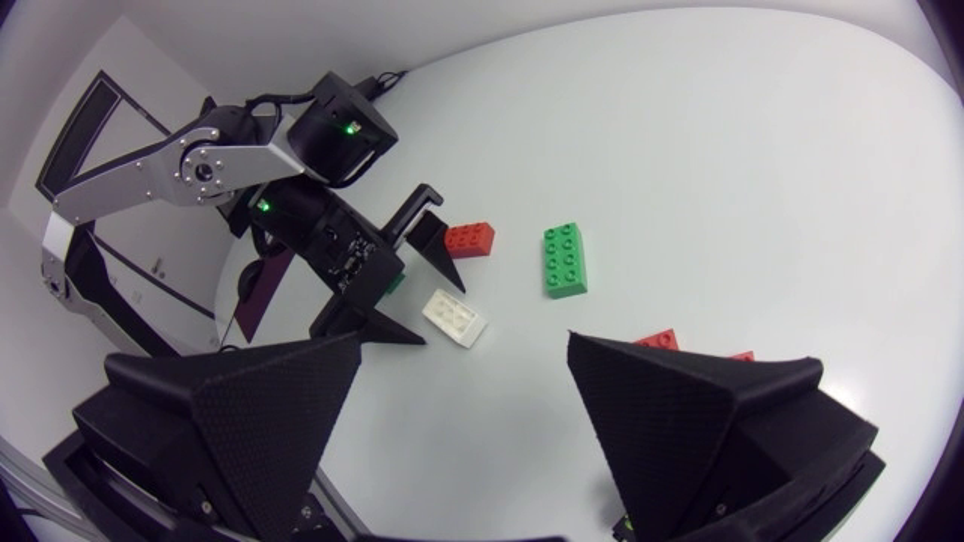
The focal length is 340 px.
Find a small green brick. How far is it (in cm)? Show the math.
Pixel: (564, 262)
Edge pixels: (544, 263), (583, 258)
Apparent size = sqrt((583 - 544)**2 + (263 - 258)**2) = 39 px
Real size ~ 3.4 cm
Distance from the camera = focal length * real size / apparent size = 340 * 3.4 / 39 = 29.6 cm
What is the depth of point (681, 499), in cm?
4.7
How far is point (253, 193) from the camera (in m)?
0.207
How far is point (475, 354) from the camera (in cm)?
31.0
